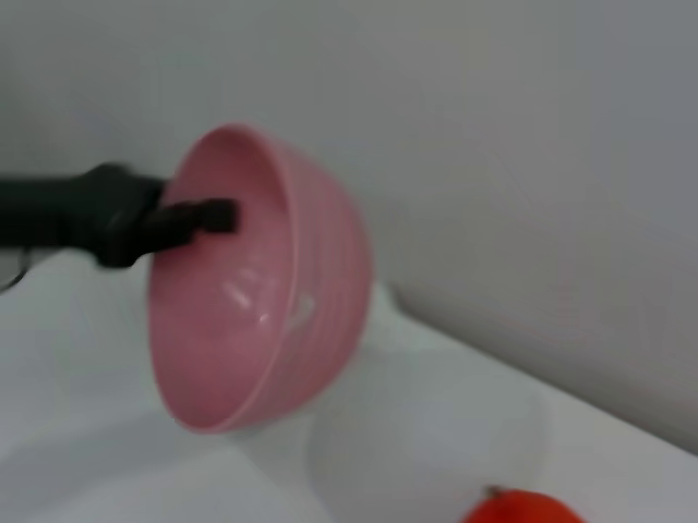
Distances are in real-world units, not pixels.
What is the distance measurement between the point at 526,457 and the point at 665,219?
0.164 metres

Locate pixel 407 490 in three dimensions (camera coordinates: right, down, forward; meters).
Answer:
(0.031, 0.140, 0.407)

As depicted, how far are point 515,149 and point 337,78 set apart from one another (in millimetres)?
146

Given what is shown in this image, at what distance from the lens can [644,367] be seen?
0.421 m

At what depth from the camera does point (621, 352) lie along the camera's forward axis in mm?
428

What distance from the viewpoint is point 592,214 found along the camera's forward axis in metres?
0.380

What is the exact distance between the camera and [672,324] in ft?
1.264

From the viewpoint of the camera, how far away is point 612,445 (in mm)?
402

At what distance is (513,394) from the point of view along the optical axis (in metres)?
0.448

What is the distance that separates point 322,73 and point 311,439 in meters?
0.260

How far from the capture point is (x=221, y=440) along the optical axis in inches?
18.71

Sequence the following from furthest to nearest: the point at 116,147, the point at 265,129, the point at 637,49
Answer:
the point at 116,147
the point at 265,129
the point at 637,49

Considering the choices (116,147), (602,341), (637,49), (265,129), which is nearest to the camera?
(637,49)

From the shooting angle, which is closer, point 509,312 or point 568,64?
point 568,64

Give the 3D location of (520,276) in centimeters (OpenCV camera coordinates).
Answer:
(11.3, 0.9, 45.3)

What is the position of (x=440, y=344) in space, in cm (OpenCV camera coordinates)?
(6.4, 6.2, 50.2)

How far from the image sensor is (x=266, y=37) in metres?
0.498

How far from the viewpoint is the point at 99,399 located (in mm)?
545

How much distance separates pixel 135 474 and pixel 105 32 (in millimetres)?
445

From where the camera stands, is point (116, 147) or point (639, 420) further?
point (116, 147)

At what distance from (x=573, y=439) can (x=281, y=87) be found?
333 mm

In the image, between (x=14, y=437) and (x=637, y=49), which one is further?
(x=14, y=437)

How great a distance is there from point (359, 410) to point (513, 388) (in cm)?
10.7
